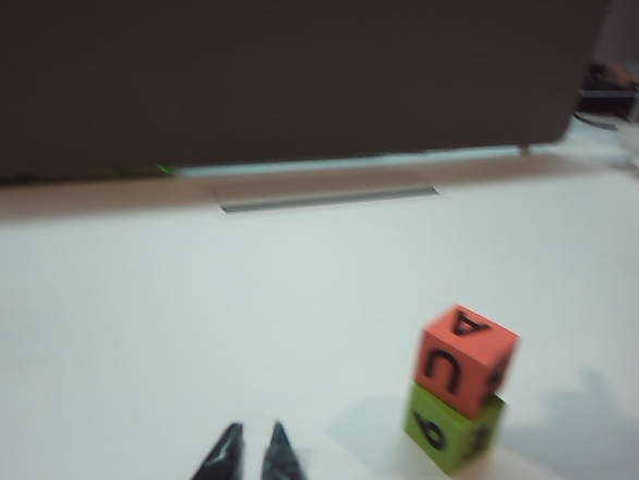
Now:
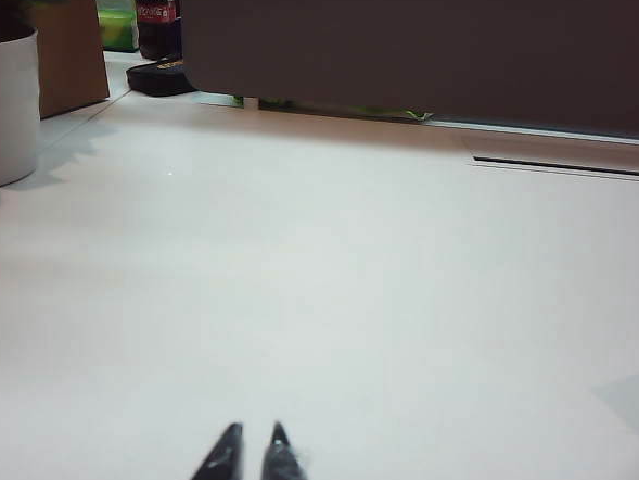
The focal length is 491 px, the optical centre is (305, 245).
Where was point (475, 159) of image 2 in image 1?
[225, 210]
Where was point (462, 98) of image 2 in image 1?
[205, 151]
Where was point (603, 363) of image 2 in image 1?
[329, 398]
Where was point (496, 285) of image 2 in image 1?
[245, 346]
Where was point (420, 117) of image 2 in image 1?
[168, 170]
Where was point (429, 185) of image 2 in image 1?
[183, 249]
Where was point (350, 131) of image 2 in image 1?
[101, 199]
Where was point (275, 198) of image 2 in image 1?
[21, 304]
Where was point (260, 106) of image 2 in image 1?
out of view
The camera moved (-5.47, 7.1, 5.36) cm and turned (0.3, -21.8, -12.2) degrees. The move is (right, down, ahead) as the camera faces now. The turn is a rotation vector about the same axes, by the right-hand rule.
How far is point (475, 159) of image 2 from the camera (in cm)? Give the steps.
Match in image 1: (225, 210)
Lens distortion: small
Without the rotation = (225, 210) rotated by (-0.3, 21.8, 12.2) degrees = (422, 216)
Parallax in y = 216 - 159 = 57 px
Pixels from centre = 216 - 245 = -29 px
Depth = (focal length * move down - pixels from centre * move ahead) / parallax = (491 * 7.1 - (-29) * 5.36) / 57 = (3486.1 - (-155.44)) / 57 = 3641.54 / 57 = 63.9 cm
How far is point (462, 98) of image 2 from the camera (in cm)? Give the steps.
Match in image 1: (205, 151)
Lens distortion: small
Without the rotation = (205, 151) rotated by (-0.3, 21.8, 12.2) degrees = (415, 154)
Parallax in y = 154 - 98 = 56 px
Pixels from centre = 154 - 245 = -91 px
Depth = (focal length * move down - pixels from centre * move ahead) / parallax = (491 * 7.1 - (-91) * 5.36) / 56 = (3486.1 - (-487.76)) / 56 = 3973.86 / 56 = 71.0 cm
